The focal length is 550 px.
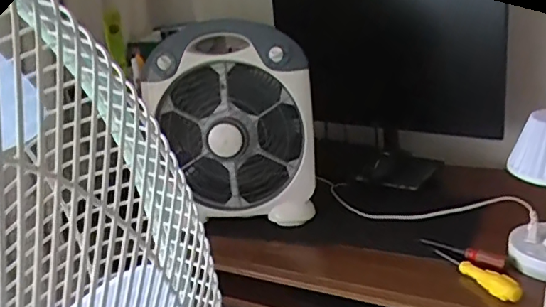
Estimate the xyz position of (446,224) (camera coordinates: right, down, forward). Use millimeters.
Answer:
(320, 131, 1006)

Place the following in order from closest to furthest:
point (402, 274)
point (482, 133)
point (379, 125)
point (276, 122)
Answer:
point (402, 274) → point (276, 122) → point (482, 133) → point (379, 125)

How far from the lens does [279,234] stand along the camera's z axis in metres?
1.042

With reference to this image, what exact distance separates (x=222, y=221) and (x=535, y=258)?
0.548 m

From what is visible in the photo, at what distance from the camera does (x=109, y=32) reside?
1.151 metres

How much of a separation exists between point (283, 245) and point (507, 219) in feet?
1.285

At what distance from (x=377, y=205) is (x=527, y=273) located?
0.453 metres

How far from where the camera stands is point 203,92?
1000 mm

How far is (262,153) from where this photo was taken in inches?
40.62

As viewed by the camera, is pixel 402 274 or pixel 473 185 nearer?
pixel 402 274

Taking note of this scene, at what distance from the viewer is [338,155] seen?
1.227 metres

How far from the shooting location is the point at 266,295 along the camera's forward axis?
3.166 ft

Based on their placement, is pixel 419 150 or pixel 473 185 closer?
pixel 473 185

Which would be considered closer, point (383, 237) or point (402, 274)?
point (402, 274)

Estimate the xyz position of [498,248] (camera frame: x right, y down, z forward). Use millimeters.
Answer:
(436, 184, 1059)

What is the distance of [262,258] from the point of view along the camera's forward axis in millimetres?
1002

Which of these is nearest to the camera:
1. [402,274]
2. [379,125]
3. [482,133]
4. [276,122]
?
[402,274]

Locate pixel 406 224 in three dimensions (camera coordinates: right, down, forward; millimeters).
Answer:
(251, 133, 1030)

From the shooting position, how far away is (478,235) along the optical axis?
3.354ft

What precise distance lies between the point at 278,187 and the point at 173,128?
0.750 ft

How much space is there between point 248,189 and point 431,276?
386 millimetres

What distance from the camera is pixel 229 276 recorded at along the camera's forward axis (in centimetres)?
94.8

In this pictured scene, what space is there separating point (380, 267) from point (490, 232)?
259 millimetres
